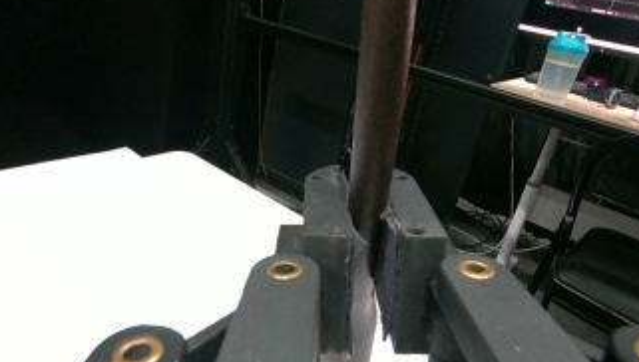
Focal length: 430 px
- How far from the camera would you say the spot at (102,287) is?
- 0.35 m
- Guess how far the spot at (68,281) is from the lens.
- 0.35 m
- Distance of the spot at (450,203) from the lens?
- 1.73 m
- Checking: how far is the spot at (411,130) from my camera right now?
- 1.85 m
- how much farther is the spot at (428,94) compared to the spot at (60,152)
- 0.51 m
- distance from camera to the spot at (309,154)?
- 1.63 m
